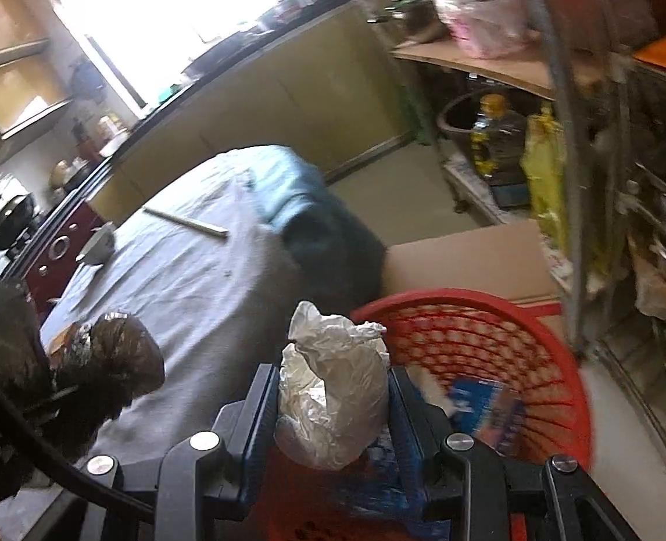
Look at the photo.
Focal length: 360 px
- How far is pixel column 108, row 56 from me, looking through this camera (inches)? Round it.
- 62 in
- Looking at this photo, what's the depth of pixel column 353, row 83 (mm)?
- 1395 mm
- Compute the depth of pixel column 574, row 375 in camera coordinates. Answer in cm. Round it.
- 18 cm
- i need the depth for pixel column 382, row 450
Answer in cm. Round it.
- 25 cm
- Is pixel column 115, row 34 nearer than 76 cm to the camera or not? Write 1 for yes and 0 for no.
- 0
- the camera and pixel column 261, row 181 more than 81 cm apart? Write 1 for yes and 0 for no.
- 0
